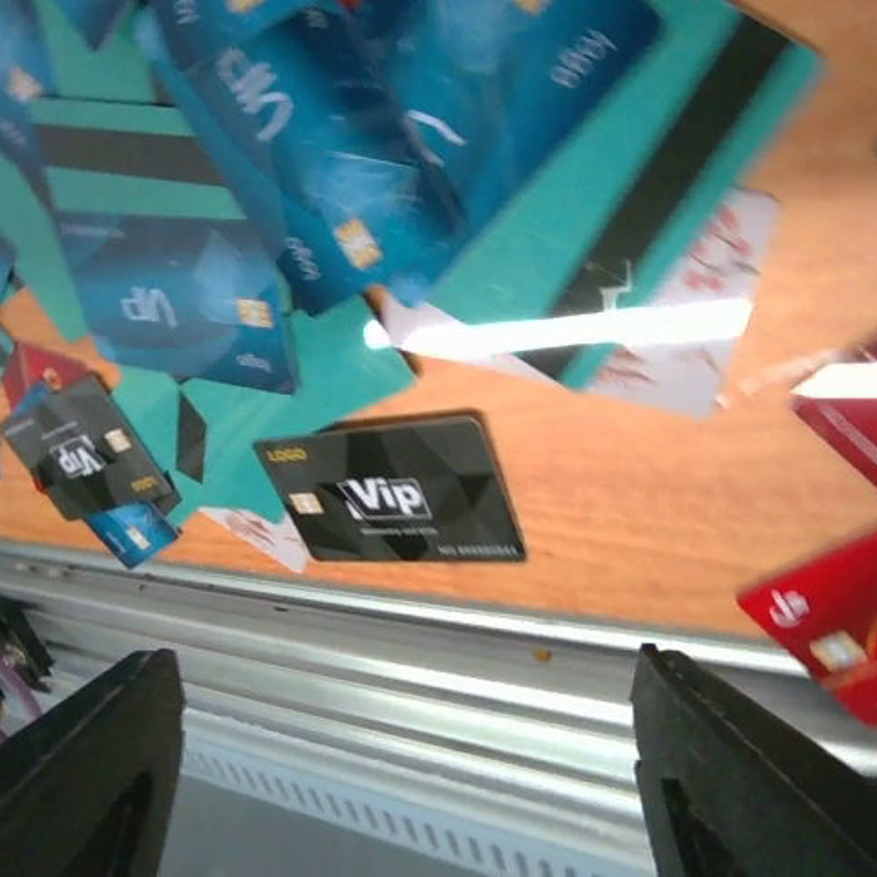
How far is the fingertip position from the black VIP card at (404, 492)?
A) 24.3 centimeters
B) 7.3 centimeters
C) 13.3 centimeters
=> C
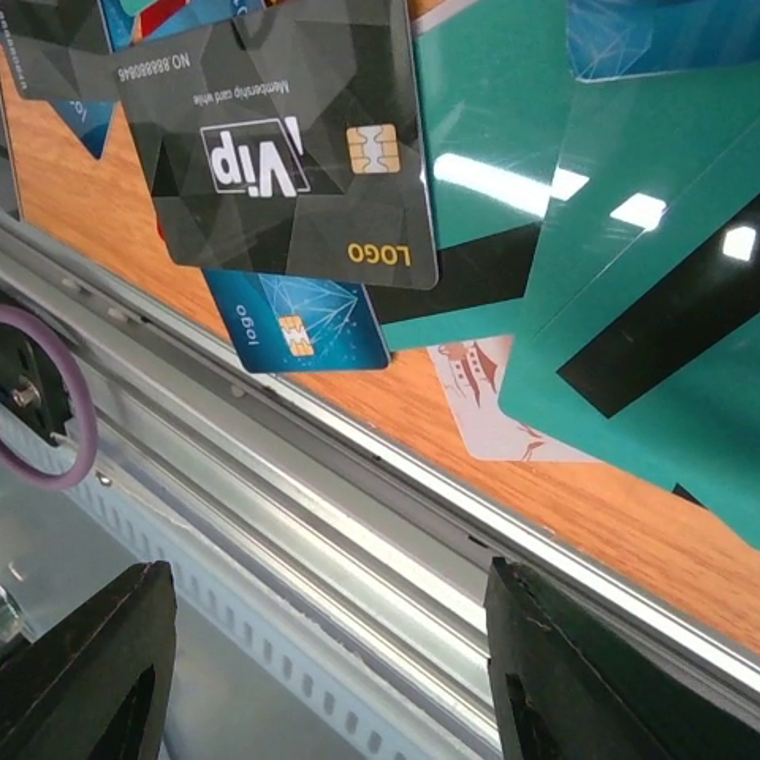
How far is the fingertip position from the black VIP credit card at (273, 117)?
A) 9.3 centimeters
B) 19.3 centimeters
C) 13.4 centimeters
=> A
